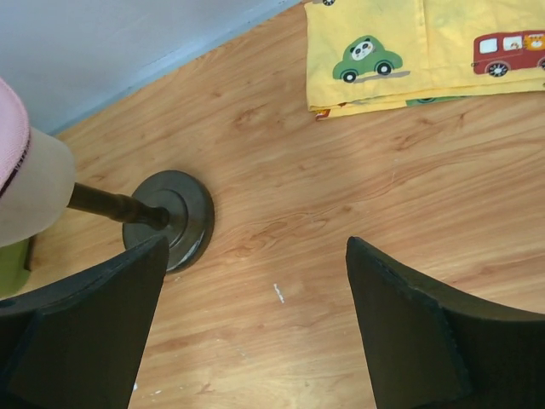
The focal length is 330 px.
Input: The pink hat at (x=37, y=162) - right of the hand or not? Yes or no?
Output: no
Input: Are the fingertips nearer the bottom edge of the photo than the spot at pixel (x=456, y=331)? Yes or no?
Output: no
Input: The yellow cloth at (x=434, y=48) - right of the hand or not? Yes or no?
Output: yes
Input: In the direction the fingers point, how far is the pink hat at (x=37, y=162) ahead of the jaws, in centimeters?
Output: 8.9
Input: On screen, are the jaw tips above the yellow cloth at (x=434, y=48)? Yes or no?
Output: no
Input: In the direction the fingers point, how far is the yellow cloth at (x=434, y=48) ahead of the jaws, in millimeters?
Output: 328
